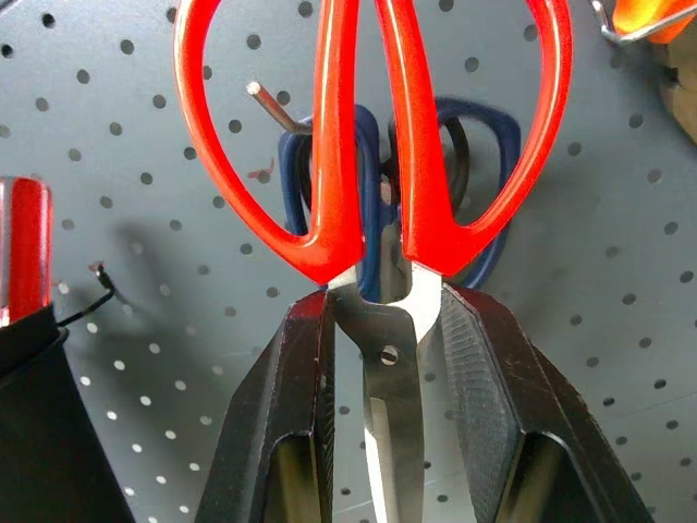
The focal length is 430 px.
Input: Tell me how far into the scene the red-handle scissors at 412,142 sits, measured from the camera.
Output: Approximately 88 millimeters.
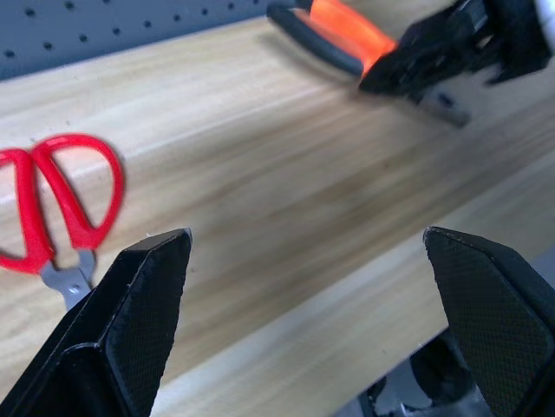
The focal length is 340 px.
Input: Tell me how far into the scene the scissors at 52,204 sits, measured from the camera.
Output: Approximately 207 millimeters.
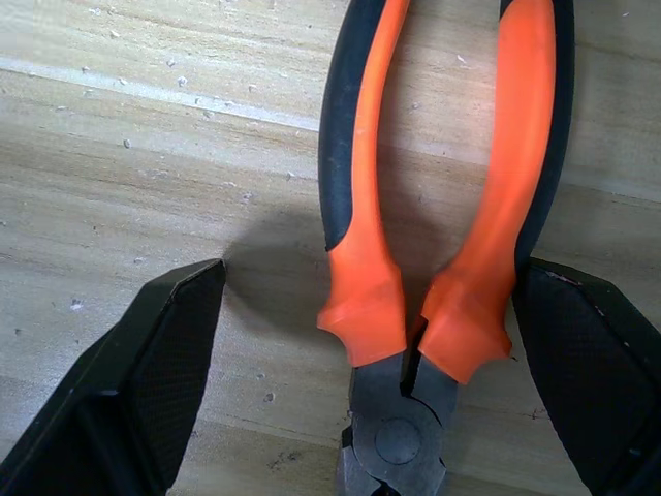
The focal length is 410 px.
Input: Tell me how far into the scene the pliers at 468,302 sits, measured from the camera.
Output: Approximately 85 millimeters.
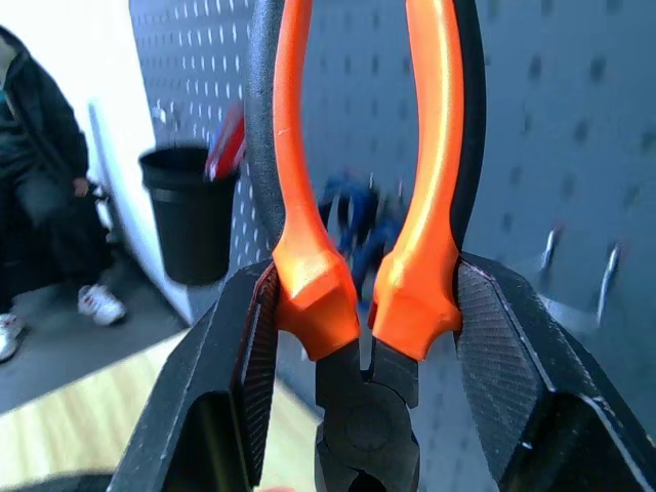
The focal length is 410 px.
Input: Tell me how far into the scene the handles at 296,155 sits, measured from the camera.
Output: Approximately 90 millimeters.
